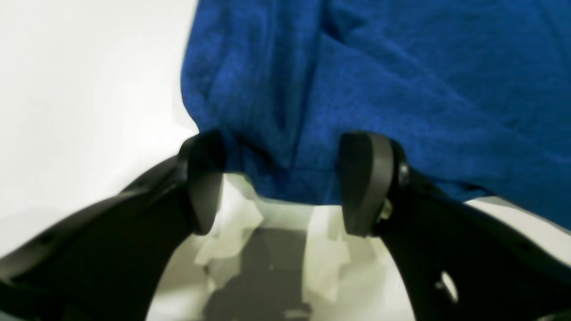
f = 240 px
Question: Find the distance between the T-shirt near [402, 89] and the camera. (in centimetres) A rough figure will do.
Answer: Looks like 13 centimetres.

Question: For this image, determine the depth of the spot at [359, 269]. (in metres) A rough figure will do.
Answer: The camera is 0.14 metres from the spot at [359, 269].

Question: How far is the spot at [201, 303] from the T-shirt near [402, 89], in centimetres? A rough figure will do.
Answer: 15 centimetres or so.

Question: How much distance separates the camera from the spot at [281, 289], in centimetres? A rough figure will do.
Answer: About 12 centimetres from the camera.

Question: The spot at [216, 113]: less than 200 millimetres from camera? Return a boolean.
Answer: true

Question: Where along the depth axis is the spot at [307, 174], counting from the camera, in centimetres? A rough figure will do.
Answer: Somewhere near 11 centimetres.

